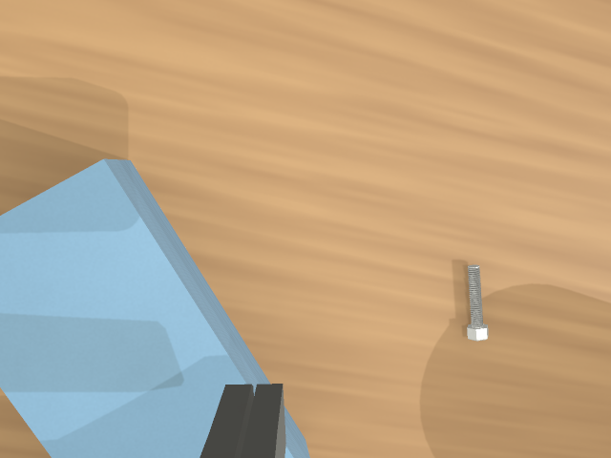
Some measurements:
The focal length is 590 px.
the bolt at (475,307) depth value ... 19 cm.
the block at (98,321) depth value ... 14 cm.
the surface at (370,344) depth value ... 19 cm.
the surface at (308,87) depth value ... 18 cm.
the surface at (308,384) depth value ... 19 cm.
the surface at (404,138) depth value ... 18 cm.
